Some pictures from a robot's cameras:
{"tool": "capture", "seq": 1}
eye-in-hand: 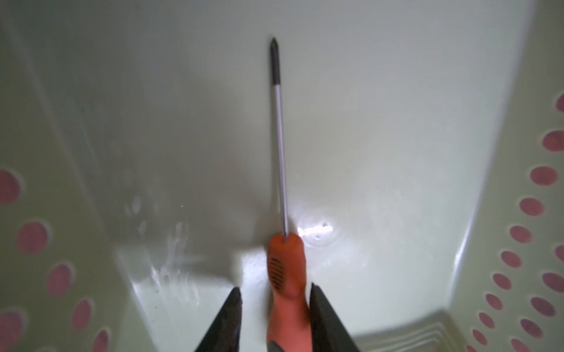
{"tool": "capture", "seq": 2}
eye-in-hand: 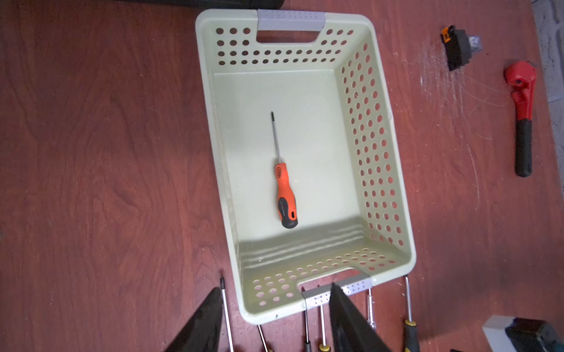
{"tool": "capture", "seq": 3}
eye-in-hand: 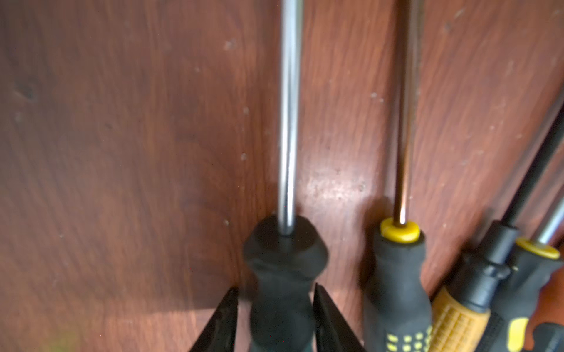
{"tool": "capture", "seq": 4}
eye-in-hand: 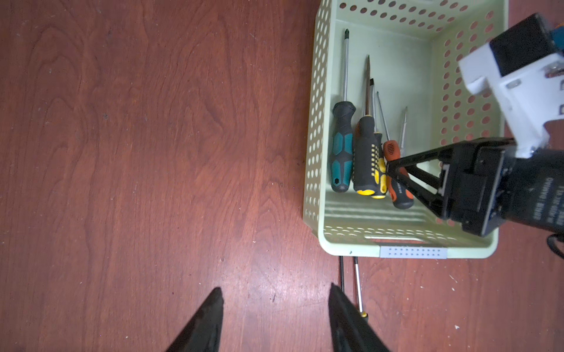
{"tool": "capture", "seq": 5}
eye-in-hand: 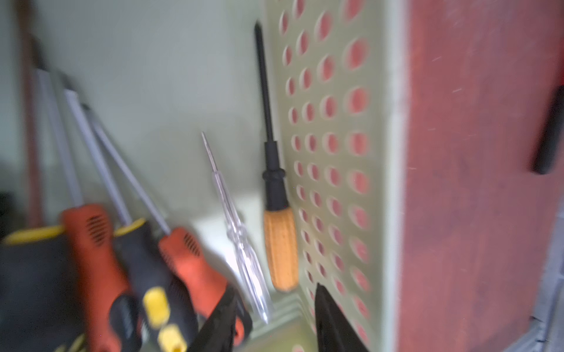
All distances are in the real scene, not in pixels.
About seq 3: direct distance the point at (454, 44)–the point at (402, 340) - 11 cm.
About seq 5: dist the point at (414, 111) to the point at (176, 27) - 20 cm.
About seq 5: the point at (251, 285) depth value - 15 cm.
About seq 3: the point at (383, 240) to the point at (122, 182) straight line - 10 cm.
